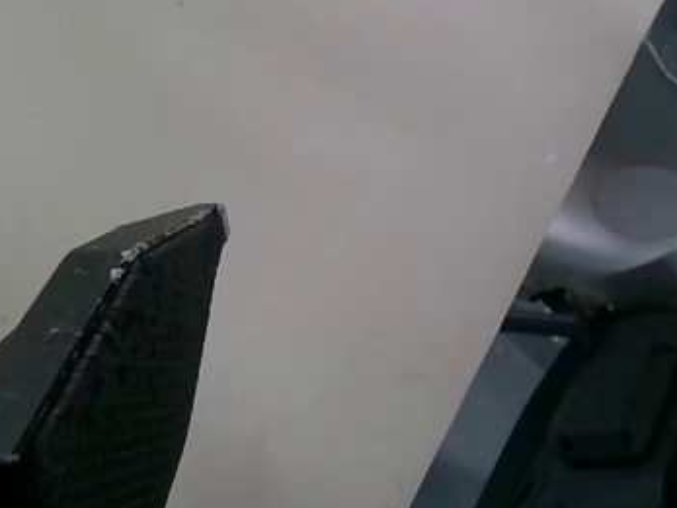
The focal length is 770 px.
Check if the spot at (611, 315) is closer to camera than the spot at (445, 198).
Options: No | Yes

No

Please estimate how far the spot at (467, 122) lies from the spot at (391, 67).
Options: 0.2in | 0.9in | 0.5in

0.9in

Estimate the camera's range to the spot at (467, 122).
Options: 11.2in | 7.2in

7.2in

